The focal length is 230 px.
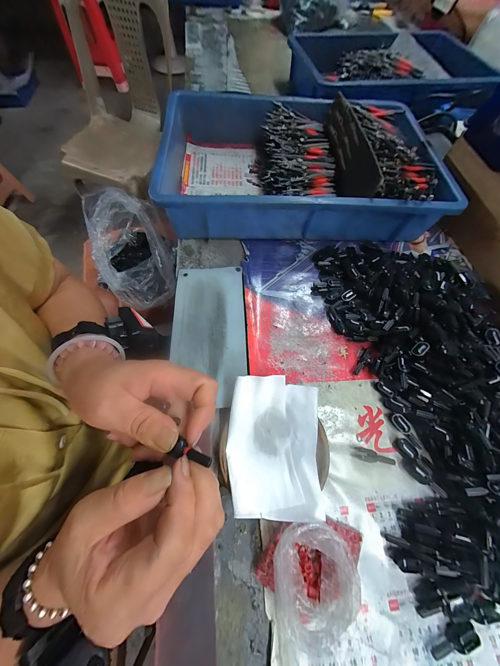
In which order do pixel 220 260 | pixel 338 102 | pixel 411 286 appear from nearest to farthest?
pixel 411 286 < pixel 220 260 < pixel 338 102

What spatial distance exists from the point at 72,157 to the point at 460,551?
1.391m

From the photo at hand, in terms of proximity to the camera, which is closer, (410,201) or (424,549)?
(424,549)

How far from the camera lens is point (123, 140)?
968mm

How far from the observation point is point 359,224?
0.340 m

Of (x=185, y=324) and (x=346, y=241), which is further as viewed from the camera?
(x=346, y=241)

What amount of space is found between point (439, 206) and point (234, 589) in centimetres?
49.8

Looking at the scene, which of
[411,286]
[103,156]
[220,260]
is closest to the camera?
[411,286]

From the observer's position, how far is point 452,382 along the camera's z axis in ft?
0.809

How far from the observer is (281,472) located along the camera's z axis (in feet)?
0.753

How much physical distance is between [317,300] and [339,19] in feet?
3.812

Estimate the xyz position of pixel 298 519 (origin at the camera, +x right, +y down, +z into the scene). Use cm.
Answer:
(4.3, 16.7, 20.3)

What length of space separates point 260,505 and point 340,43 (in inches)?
41.45

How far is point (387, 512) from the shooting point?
0.759 ft

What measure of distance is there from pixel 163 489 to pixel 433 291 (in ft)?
1.159

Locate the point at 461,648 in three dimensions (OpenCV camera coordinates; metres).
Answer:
(0.175, 0.261, 0.187)

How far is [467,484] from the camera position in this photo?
22.5cm

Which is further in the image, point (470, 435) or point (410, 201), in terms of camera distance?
point (410, 201)

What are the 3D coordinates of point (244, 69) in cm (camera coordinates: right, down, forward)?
(-1.8, -80.9, 69.3)

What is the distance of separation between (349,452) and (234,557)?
0.151 metres

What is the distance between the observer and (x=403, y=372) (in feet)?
0.871

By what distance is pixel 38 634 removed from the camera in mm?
158

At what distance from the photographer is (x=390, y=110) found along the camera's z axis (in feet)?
1.399
